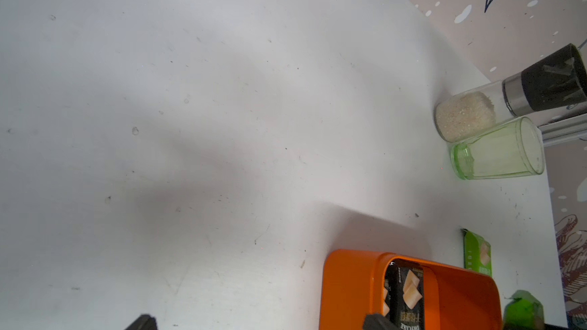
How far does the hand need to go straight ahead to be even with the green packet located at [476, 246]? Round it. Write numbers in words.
eight inches
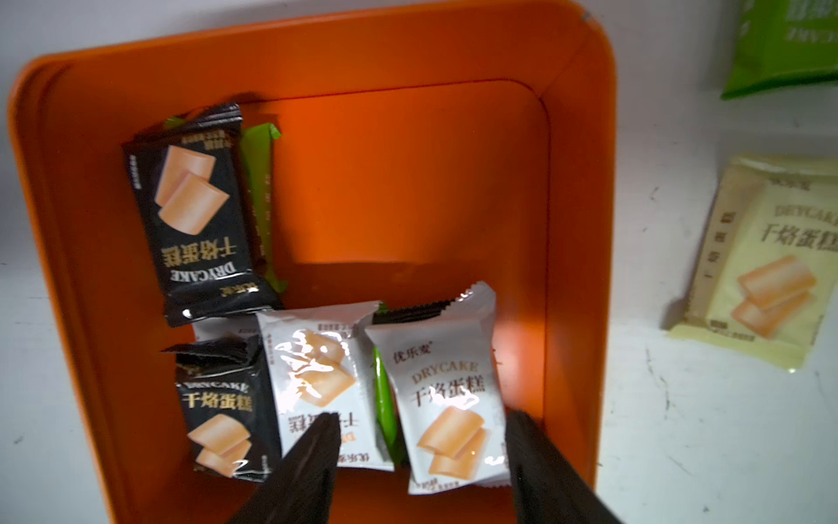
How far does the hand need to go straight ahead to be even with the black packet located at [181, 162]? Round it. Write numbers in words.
two inches
